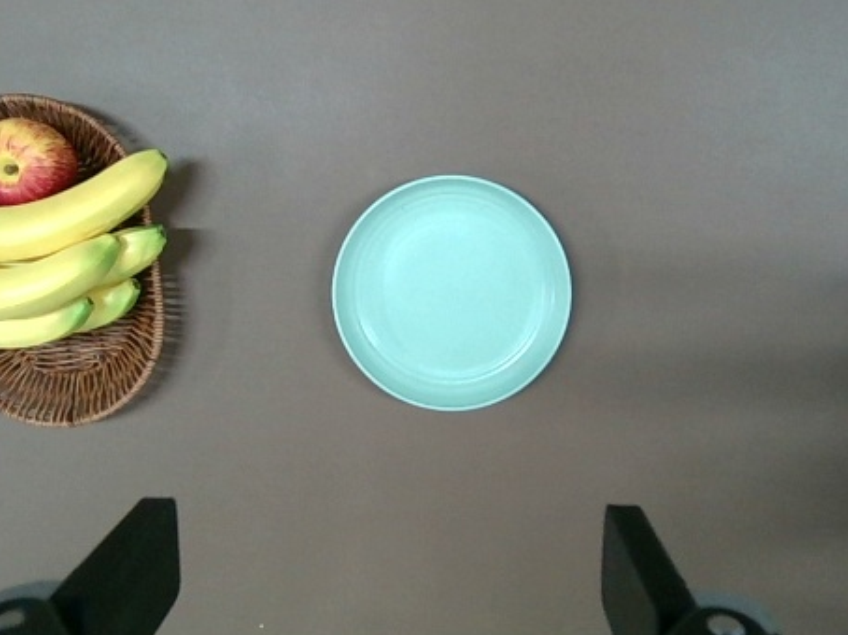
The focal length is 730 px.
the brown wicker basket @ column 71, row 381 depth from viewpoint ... 0.638 meters.
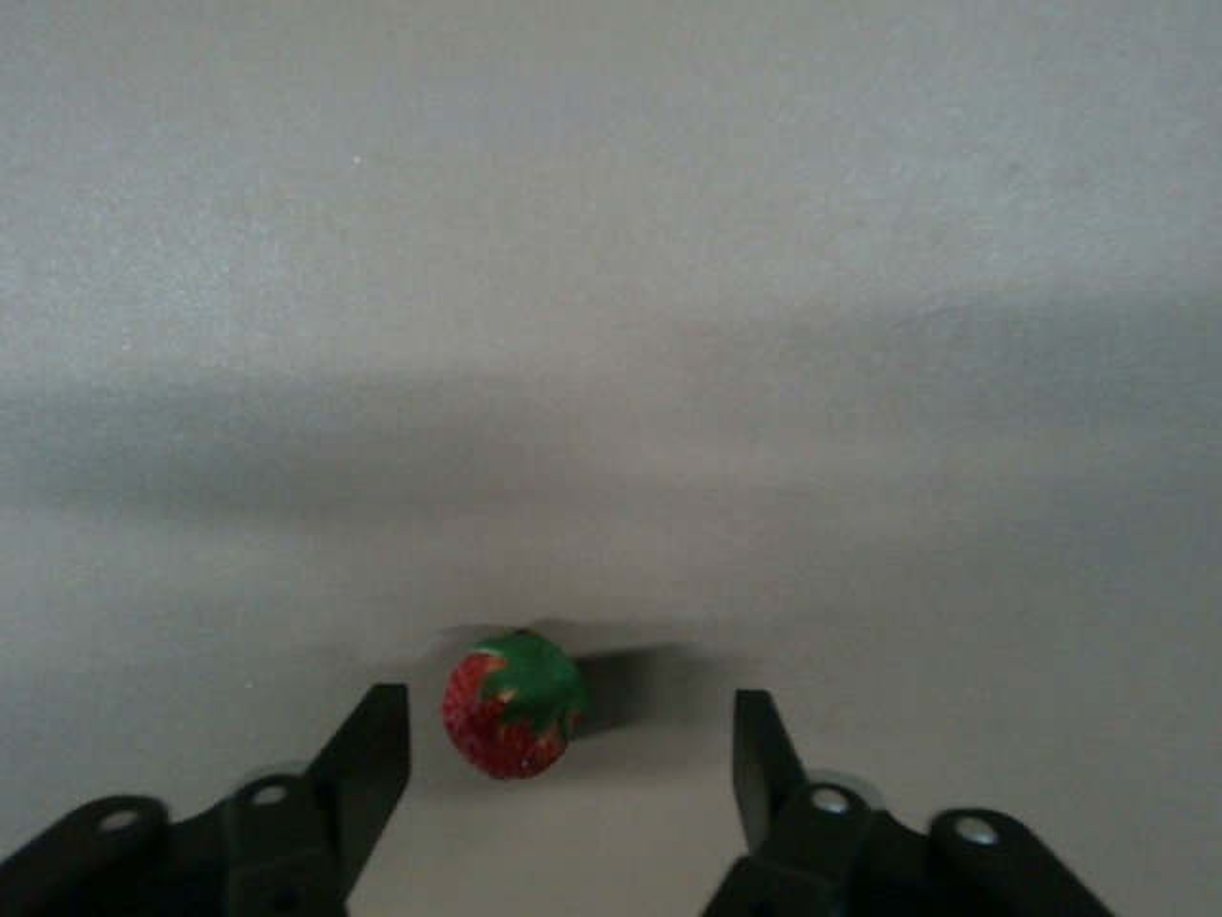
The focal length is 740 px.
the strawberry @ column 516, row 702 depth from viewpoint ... 0.159 meters.
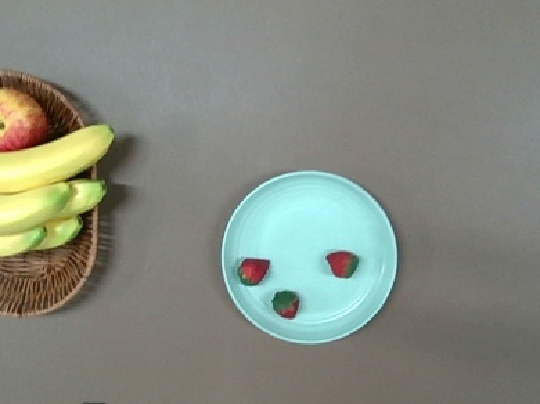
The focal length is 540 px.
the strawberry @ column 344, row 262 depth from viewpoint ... 0.599 meters.
